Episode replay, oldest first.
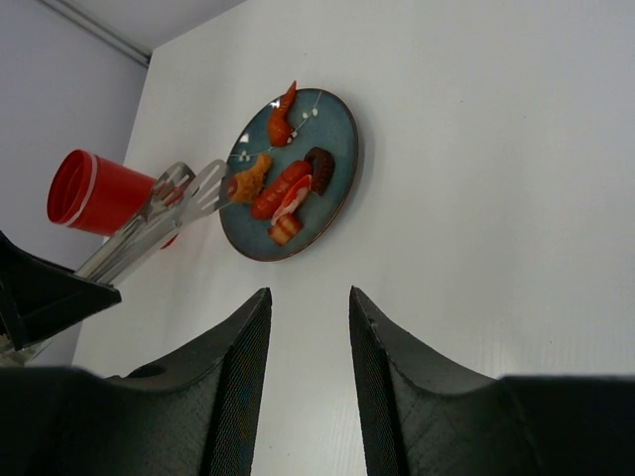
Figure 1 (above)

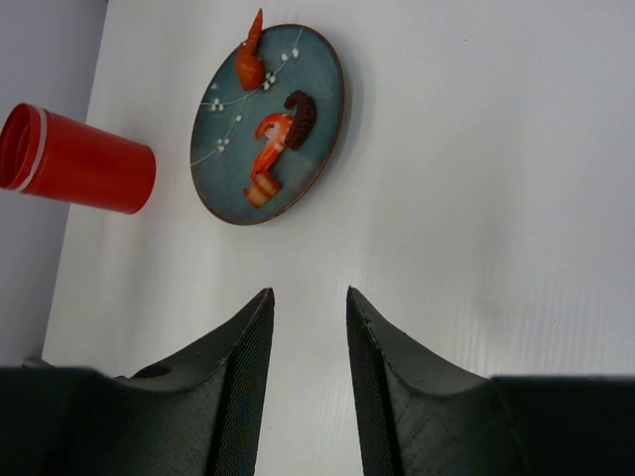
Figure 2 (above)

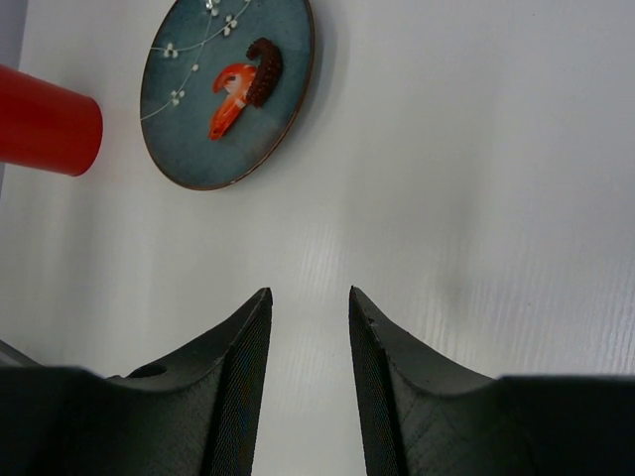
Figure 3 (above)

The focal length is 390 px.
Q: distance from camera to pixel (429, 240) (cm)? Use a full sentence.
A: Looking through the camera, pixel (429, 240) is about 26.9 centimeters away.
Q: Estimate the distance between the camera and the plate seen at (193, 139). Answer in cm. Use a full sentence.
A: The camera's distance to the plate seen at (193, 139) comes out to 37.8 centimeters.
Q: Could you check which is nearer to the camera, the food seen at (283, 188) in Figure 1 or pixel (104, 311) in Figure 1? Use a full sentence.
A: Of the food seen at (283, 188) in Figure 1 and pixel (104, 311) in Figure 1, the lower depth value goes to the food seen at (283, 188) in Figure 1.
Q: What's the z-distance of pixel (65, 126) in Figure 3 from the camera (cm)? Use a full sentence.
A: In camera coordinates, pixel (65, 126) in Figure 3 has a depth of 44.4 centimeters.
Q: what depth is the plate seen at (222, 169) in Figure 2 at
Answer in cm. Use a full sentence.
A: The depth of the plate seen at (222, 169) in Figure 2 is 43.8 centimeters.
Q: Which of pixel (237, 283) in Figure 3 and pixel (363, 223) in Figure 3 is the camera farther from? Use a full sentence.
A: As for pixel (237, 283) in Figure 3 and pixel (363, 223) in Figure 3, the farther away is pixel (237, 283) in Figure 3.
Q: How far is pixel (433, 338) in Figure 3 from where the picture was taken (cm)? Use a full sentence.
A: Seen from the camera, pixel (433, 338) in Figure 3 lies at a depth of 26.4 centimeters.
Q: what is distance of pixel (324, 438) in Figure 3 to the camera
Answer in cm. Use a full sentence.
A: The camera's distance to pixel (324, 438) in Figure 3 comes out to 30.2 centimeters.
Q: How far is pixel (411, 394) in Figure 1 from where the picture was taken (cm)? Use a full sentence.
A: Pixel (411, 394) in Figure 1 is at a depth of 5.7 centimeters.
